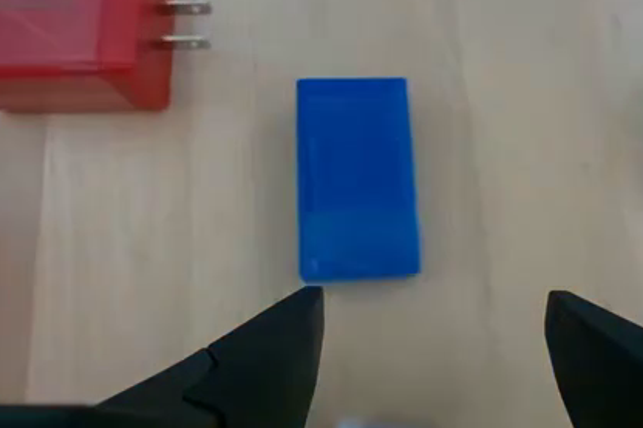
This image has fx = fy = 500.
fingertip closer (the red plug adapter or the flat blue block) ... the flat blue block
